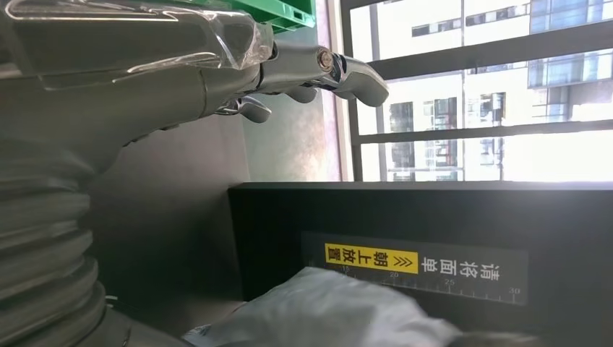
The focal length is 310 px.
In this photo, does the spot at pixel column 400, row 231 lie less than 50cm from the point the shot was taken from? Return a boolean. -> true
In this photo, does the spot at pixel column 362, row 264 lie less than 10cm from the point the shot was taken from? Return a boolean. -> false
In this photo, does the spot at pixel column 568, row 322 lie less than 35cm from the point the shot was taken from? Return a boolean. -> true
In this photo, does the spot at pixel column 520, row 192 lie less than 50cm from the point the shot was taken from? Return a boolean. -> true
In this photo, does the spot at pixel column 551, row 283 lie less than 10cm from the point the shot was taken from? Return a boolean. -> false
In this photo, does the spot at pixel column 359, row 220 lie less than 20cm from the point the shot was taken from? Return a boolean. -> false
